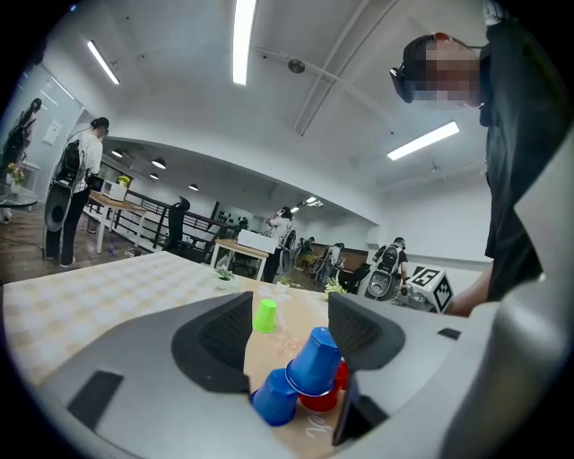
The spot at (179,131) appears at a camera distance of 2.1 meters.
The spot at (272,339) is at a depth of 0.3 meters.
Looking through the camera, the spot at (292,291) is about 0.7 meters away.
